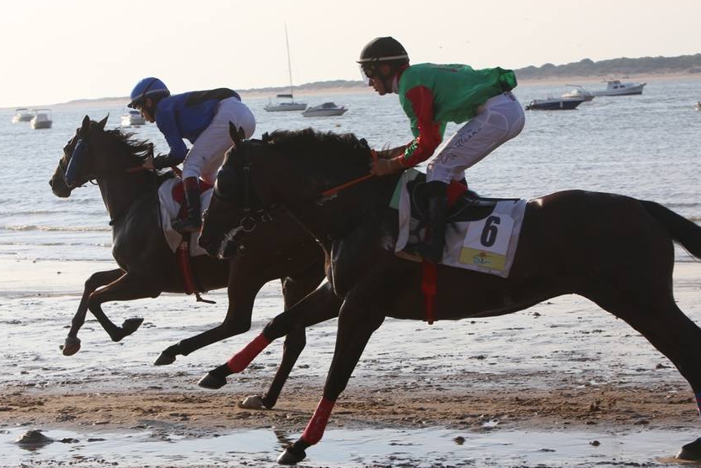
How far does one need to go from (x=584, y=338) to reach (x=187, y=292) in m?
4.12

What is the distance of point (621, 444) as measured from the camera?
8.82m

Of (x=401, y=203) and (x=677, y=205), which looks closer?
(x=401, y=203)

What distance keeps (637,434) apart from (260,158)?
123 inches

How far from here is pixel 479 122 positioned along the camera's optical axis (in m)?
8.81

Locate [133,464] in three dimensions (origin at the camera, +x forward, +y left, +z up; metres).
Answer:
(8.68, 1.41, -1.49)

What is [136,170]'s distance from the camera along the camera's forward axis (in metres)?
11.6

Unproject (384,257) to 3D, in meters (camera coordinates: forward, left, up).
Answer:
(8.50, -0.22, -0.15)

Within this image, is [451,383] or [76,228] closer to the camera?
[451,383]

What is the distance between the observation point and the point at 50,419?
10083mm

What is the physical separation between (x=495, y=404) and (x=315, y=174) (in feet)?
8.24

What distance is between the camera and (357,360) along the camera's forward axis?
333 inches

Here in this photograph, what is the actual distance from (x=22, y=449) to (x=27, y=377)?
2.90 meters

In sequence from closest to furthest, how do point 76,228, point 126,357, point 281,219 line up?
point 281,219, point 126,357, point 76,228

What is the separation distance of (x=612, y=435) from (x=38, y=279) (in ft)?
41.9

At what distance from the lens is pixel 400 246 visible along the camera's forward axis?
27.9ft

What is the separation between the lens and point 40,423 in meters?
9.96

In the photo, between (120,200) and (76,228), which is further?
(76,228)

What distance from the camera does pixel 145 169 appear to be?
1162cm

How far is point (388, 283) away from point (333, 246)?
45 cm

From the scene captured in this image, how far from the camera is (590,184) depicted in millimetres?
41300

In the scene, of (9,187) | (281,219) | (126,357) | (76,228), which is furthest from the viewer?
(9,187)

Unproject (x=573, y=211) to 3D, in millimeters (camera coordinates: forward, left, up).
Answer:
(8410, -1393, 140)
